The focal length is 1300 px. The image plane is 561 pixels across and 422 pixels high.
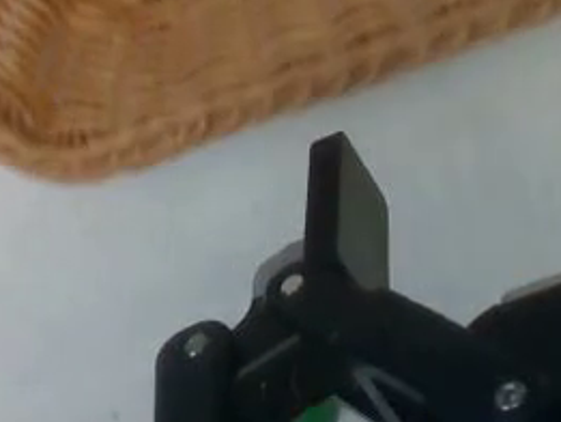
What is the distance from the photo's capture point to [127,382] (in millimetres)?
550

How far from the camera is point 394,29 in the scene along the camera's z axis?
0.371 m

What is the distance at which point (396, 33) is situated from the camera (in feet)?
1.210

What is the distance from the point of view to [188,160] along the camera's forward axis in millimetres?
480

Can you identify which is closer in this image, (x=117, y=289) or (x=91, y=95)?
(x=91, y=95)

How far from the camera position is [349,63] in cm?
37.2

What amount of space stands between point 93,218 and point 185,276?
41 mm

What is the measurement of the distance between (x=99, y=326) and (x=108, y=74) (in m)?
0.145

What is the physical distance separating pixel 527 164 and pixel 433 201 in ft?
0.124

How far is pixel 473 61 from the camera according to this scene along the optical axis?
17.22 inches

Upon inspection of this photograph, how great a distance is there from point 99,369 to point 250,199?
113 mm

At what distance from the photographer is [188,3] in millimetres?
424

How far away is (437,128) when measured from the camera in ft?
1.491

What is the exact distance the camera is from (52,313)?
0.534m

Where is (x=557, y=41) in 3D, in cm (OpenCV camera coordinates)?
(9.2, -5.6, 42.8)

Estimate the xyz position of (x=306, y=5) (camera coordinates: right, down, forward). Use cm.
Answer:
(0.8, -6.1, 39.4)

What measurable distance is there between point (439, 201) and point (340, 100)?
0.054m

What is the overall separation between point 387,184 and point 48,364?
0.566 ft

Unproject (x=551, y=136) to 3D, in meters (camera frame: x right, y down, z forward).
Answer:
(0.094, -0.026, 0.450)
